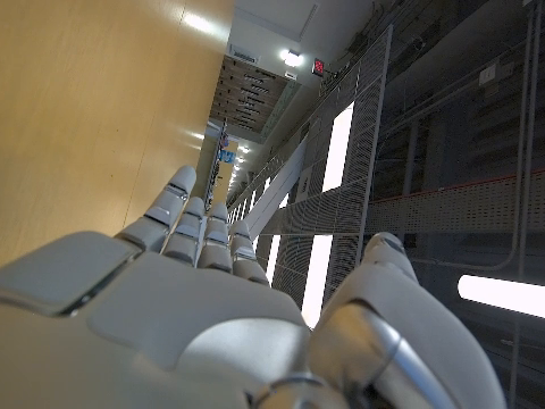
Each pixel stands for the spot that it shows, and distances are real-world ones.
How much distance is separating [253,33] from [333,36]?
4.492 feet

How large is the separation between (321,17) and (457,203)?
11.233 ft

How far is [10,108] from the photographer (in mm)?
147

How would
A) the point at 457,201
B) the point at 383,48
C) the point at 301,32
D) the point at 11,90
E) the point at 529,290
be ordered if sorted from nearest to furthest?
the point at 11,90
the point at 529,290
the point at 457,201
the point at 383,48
the point at 301,32

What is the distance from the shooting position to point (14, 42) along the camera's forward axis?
0.460ft

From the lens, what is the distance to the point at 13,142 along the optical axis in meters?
0.15

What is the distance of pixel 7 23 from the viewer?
0.440 ft

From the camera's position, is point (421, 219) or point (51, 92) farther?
point (421, 219)

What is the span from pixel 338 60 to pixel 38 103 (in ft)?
16.78

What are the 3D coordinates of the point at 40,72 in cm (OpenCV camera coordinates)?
(-15.3, -8.1, 16.2)

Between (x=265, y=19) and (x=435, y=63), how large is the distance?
2.83 metres

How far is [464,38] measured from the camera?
2.37 meters

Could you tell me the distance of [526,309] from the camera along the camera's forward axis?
51.37 inches

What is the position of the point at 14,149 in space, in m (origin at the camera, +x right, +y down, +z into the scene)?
(-0.165, -0.032, 0.155)

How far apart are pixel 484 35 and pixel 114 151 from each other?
307.2 centimetres

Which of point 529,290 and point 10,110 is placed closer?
point 10,110

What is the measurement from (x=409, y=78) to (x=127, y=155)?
328.0 cm

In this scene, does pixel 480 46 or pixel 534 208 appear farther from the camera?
pixel 480 46

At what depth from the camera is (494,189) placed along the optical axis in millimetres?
1790

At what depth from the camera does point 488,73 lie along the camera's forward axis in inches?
81.68

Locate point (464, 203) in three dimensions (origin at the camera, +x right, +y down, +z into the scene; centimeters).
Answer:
(144.8, -0.1, 195.7)

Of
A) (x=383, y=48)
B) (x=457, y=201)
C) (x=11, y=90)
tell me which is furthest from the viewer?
(x=383, y=48)

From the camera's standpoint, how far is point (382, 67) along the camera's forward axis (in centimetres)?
292.8
